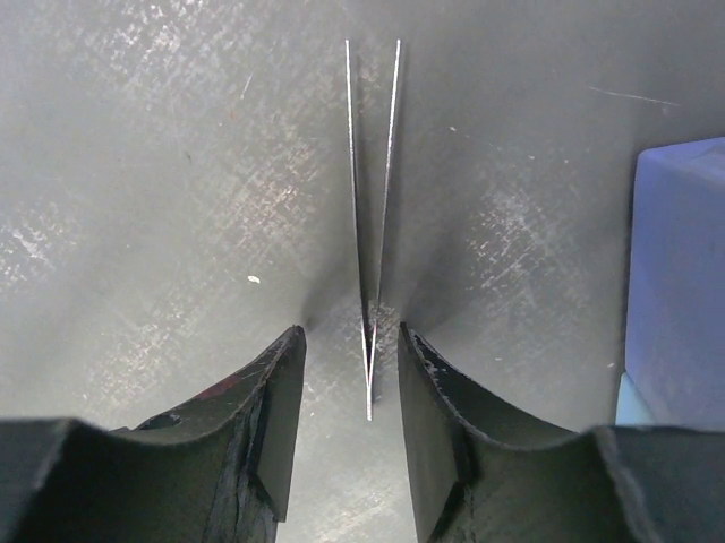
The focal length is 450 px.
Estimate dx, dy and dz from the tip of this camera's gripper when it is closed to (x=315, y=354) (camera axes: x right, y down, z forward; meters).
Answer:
(-0.013, 0.008, 0.010)

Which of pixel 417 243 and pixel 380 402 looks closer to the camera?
pixel 417 243

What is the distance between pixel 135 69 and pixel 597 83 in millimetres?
123

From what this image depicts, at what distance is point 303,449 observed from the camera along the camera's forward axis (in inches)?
7.13

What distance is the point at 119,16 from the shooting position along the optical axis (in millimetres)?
116

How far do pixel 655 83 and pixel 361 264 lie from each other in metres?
0.091

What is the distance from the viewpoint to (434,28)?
0.360ft

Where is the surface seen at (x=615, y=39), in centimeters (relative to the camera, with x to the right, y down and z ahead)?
(6.2, -5.8, 10.7)

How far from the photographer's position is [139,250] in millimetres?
147

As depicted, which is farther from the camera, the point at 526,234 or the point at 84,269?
the point at 84,269

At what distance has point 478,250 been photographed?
13.5 cm

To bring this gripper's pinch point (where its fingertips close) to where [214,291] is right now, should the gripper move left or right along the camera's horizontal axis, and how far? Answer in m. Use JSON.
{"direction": "left", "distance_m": 0.047}

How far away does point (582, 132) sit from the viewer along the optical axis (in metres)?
0.117

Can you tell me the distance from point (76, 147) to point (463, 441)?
13.8 cm

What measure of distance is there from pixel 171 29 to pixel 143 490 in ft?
0.382

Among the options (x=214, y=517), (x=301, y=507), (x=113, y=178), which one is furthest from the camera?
(x=301, y=507)

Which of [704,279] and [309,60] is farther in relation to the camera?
[309,60]

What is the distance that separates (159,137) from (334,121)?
0.052 metres

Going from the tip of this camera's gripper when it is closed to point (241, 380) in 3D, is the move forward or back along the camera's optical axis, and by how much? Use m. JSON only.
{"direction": "back", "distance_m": 0.053}

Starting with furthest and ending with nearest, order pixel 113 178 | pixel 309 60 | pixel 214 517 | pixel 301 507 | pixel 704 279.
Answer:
pixel 301 507, pixel 113 178, pixel 309 60, pixel 704 279, pixel 214 517

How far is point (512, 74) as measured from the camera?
0.368 feet

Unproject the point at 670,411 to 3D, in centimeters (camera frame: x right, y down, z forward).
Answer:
(7.9, 3.5, 11.3)

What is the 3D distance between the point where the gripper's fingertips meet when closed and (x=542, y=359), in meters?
0.065

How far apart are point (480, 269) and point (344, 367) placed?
60 mm

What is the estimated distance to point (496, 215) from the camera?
129mm

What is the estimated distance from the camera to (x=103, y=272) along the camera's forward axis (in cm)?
15.2

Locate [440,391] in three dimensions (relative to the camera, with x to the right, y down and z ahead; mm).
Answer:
(16, 24, 90)
